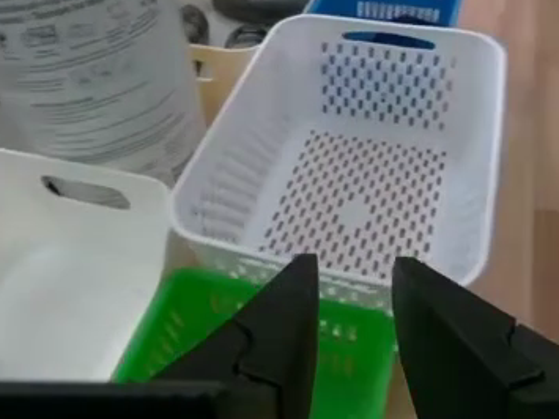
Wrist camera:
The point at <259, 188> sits 347 mm from the camera.
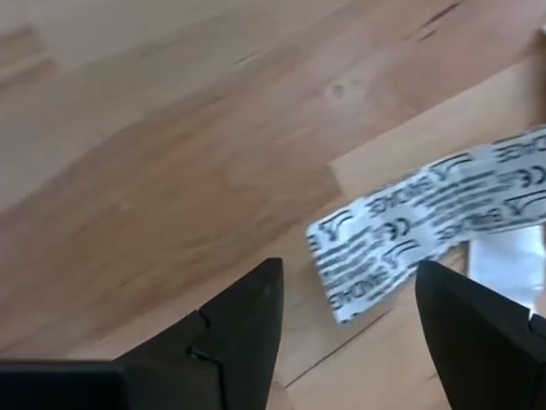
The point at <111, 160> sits 98 mm from the camera.
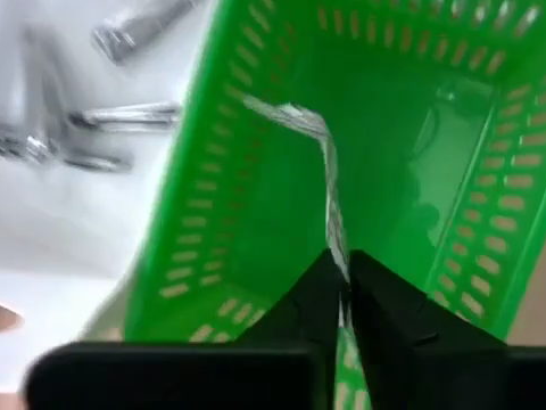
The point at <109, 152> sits 192 mm from the camera.
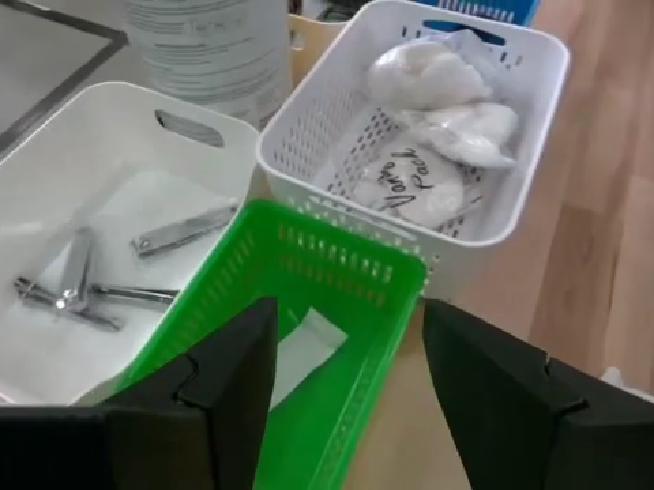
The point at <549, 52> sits 310 mm from the camera.
